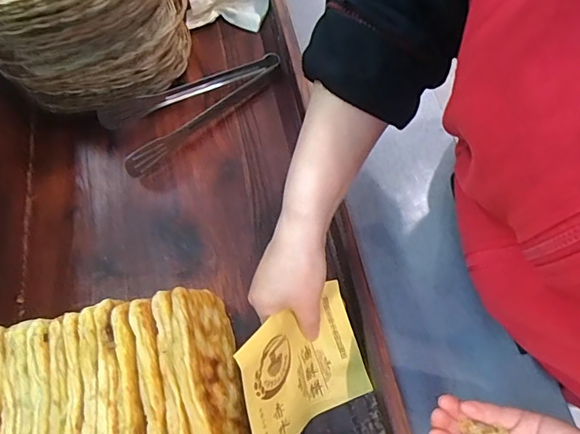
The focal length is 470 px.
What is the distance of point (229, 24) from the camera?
0.624 meters

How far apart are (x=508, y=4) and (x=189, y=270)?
0.388m

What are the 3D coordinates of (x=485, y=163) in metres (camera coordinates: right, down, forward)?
(0.100, -0.028, 0.238)

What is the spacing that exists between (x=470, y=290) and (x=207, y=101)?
37.5cm

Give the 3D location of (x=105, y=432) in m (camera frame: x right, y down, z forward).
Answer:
(-0.144, 0.169, 0.364)

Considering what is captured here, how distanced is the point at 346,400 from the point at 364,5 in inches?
13.22

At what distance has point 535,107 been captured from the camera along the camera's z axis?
0.197 metres

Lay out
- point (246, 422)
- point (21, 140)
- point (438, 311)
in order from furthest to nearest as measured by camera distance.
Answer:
point (21, 140) → point (438, 311) → point (246, 422)

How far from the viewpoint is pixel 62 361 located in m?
0.386

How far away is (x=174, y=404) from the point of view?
1.206 feet

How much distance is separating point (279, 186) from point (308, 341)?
0.608 feet

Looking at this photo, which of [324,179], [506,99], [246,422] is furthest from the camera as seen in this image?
[246,422]

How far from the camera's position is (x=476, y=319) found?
47.1 cm

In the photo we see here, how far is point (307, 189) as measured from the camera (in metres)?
0.356

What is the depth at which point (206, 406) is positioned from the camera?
0.376 meters

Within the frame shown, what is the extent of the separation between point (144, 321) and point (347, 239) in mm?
195

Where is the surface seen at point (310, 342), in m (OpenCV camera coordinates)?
(0.019, 0.115, 0.426)

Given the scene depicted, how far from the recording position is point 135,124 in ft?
1.900

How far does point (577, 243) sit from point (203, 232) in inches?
15.34

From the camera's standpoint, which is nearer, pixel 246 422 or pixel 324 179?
pixel 324 179

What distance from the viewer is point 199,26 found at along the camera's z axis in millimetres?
613

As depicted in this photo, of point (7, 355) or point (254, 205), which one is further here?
point (254, 205)

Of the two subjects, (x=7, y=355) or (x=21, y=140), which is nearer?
(x=7, y=355)
